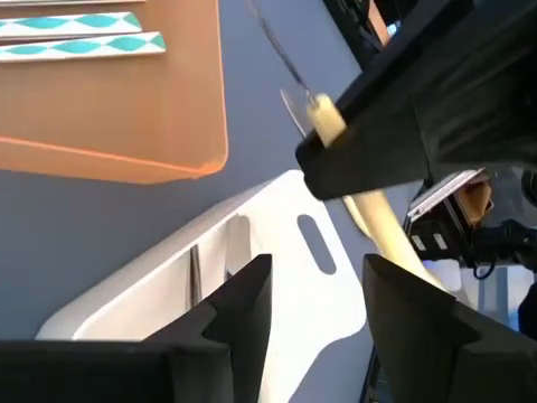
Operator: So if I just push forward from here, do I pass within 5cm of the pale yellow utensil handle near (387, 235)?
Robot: Yes.
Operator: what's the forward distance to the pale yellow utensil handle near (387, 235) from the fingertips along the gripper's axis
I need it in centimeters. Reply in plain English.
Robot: Roughly 2.4cm ahead of the tips.
